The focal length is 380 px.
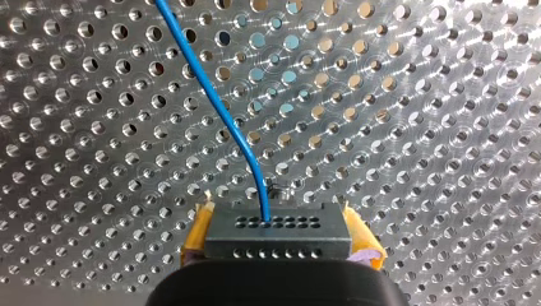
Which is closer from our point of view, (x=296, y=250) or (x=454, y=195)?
(x=296, y=250)

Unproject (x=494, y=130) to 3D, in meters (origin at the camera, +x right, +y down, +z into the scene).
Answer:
(0.138, -0.021, 0.240)

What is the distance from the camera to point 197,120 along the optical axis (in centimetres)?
24.4

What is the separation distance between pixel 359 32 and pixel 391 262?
0.536 ft

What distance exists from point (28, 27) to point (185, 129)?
0.350 feet

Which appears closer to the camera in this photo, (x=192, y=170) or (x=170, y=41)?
(x=170, y=41)

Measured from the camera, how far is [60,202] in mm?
271

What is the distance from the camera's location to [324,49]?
225mm

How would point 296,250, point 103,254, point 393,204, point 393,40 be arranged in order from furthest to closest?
1. point 103,254
2. point 393,204
3. point 393,40
4. point 296,250

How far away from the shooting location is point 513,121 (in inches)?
9.36

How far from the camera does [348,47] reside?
224 millimetres

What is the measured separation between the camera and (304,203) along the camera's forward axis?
0.262 metres

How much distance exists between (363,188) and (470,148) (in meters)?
0.071

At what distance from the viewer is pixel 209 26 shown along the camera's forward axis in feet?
0.728

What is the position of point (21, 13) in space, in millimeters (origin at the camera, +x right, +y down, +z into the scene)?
(-146, -87, 222)

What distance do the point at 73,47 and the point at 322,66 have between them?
0.486 ft

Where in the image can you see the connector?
(277, 232)

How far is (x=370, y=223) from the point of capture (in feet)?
0.885
